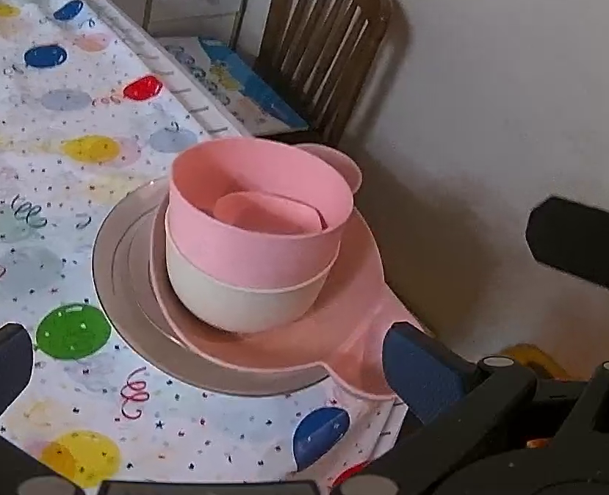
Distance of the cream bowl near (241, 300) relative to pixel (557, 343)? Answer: 99.2 centimetres
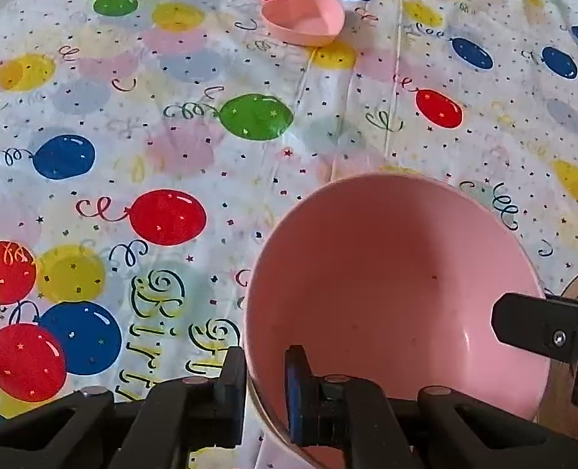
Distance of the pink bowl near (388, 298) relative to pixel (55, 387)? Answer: 18.3 centimetres
